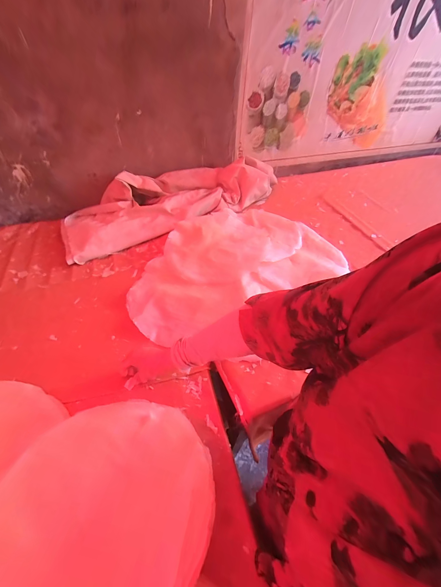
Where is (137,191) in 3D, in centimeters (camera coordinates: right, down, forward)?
(-35.8, -44.0, 103.4)

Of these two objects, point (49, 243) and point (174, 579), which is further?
point (49, 243)

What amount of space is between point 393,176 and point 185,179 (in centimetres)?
118.5

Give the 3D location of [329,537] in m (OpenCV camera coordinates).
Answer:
(0.092, 0.204, 0.201)

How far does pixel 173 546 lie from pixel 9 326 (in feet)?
2.115

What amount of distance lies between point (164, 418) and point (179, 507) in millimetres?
151

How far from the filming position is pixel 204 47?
82.9cm

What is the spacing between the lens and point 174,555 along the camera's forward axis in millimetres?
334

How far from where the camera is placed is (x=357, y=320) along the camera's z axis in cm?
23.4

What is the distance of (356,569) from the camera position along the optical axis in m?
0.177

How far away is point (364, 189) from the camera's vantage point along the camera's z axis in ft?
4.027

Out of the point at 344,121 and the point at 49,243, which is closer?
the point at 49,243

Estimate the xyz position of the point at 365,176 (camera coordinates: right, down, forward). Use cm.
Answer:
(80.4, -64.8, 132.5)

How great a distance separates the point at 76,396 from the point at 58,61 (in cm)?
98.1

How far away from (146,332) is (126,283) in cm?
20.4

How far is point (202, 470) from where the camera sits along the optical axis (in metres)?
0.417

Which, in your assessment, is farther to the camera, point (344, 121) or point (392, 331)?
point (344, 121)

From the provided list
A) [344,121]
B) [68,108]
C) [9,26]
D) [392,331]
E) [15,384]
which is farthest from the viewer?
[344,121]

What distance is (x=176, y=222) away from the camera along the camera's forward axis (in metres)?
0.916

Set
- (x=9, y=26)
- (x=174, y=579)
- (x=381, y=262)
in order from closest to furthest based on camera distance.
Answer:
(x=381, y=262) → (x=174, y=579) → (x=9, y=26)

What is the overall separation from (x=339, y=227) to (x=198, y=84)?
2.551ft

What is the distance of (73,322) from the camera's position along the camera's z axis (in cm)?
65.7

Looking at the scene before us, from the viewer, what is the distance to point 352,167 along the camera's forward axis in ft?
4.754
